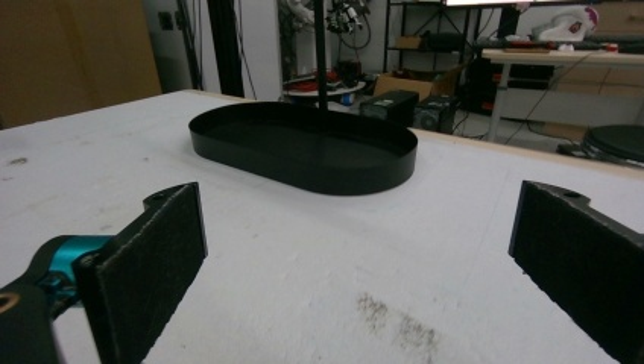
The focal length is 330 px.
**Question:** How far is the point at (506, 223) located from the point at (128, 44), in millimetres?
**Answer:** A straight line from the point at (506, 223) to the point at (128, 44) would be 2091 millimetres long.

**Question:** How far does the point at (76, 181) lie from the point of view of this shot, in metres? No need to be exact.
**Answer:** The estimated depth of the point at (76, 181) from the camera is 0.35 metres.

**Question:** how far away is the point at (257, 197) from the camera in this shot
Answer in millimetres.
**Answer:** Along the camera's viewing axis, the point at (257, 197) is 311 millimetres out.

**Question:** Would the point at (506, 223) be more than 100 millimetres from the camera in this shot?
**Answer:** Yes.

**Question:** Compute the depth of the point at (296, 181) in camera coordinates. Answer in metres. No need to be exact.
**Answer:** The point at (296, 181) lies at roughly 0.32 metres from the camera.

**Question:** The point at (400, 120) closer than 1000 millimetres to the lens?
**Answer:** No.

